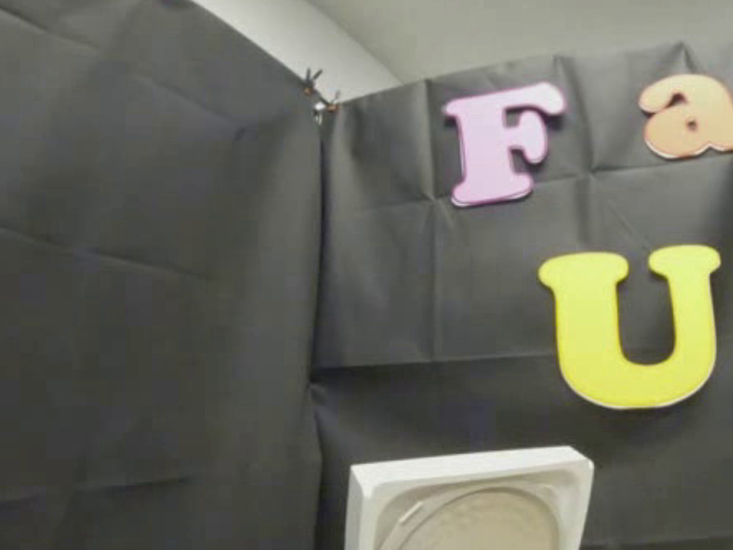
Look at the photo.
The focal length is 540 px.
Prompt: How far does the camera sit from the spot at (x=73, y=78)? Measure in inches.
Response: 31.7 inches.

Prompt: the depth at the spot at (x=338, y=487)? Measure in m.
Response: 1.065 metres.

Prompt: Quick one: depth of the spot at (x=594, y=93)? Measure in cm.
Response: 114.8 centimetres.

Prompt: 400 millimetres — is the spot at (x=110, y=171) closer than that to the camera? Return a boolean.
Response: False

